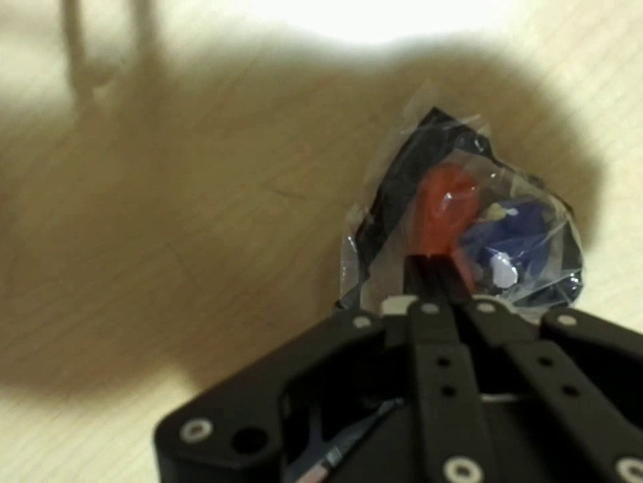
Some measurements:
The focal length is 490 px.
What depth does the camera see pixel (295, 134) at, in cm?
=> ~22.4 cm
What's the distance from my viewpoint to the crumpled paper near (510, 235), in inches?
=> ~7.0 in
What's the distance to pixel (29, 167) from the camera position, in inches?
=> ~9.5 in
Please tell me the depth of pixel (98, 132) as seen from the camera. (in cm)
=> ~23.3 cm
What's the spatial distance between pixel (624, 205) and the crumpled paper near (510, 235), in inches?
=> ~3.3 in
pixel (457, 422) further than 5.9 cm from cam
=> Yep
